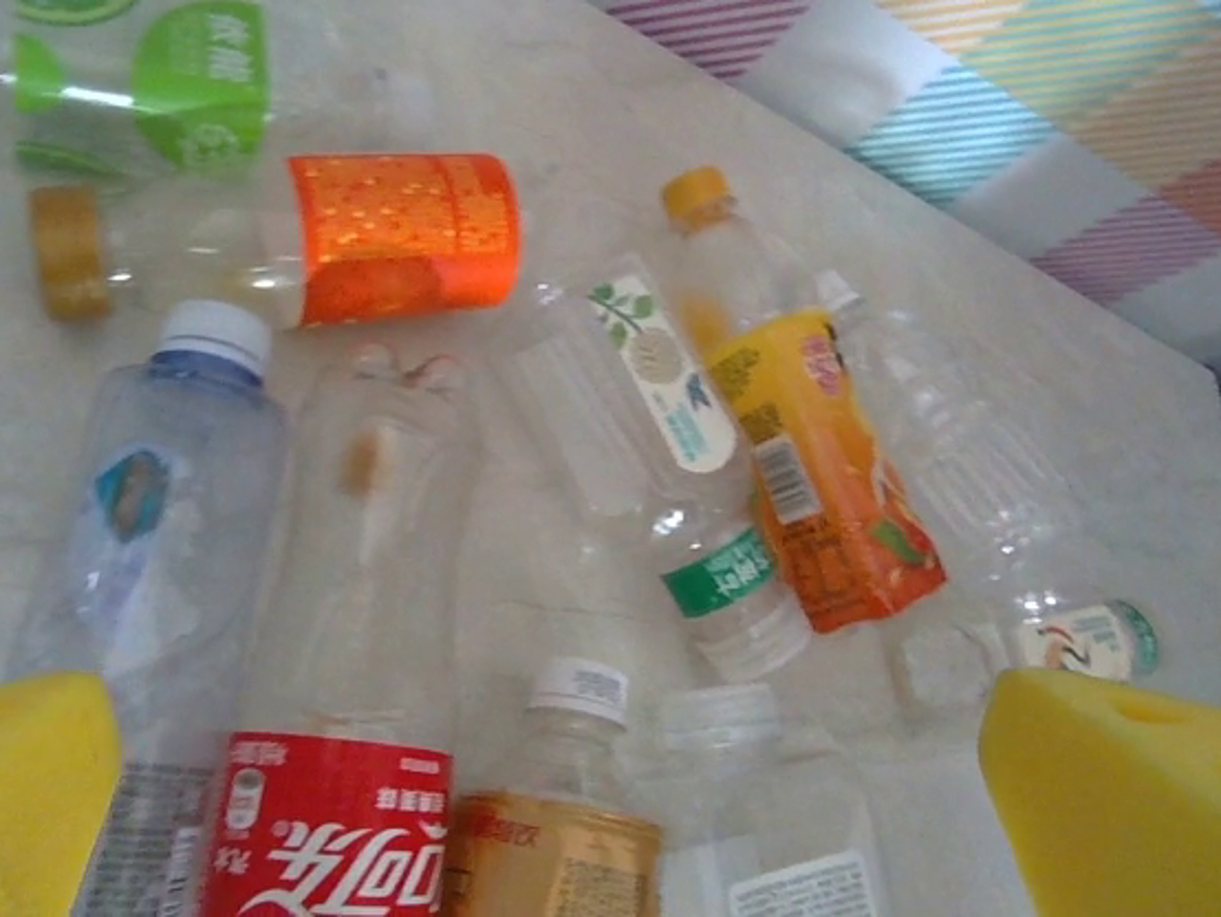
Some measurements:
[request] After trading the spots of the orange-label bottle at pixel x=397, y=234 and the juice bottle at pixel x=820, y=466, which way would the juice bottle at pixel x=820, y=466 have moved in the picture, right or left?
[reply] left
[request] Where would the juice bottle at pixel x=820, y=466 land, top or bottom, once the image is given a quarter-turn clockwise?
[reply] bottom
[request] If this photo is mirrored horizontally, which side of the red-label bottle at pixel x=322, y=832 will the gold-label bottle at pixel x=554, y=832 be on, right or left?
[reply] left
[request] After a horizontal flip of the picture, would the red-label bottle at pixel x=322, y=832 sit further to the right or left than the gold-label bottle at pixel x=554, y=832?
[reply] right
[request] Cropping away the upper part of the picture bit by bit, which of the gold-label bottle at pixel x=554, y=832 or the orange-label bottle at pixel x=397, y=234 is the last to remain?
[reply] the gold-label bottle
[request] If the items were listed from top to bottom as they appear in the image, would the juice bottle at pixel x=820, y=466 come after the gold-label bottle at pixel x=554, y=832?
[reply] no
